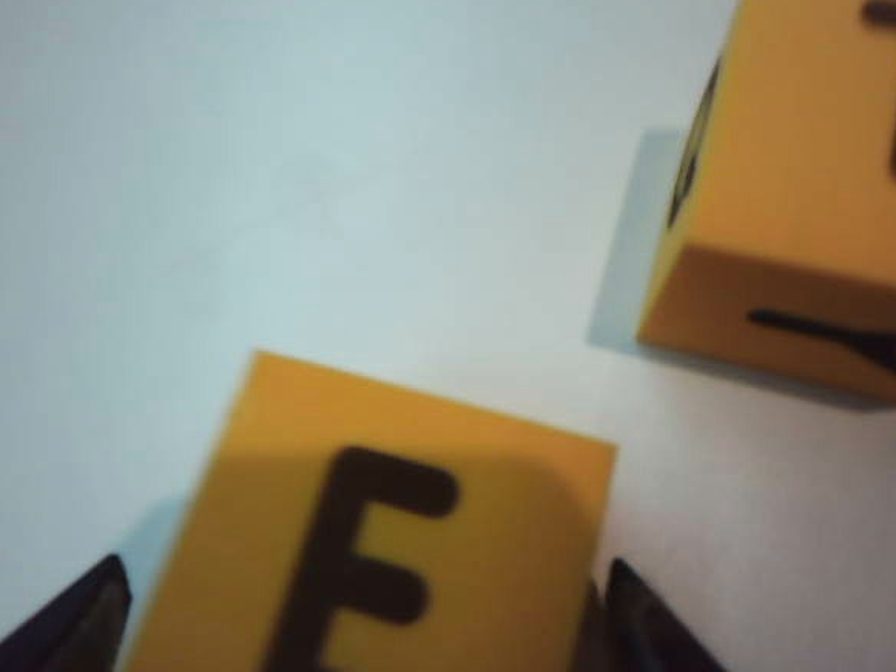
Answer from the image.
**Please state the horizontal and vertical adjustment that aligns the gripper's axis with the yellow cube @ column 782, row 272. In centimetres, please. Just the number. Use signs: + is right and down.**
[6, -4]

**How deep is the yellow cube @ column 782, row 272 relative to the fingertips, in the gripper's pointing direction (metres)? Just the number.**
0.02

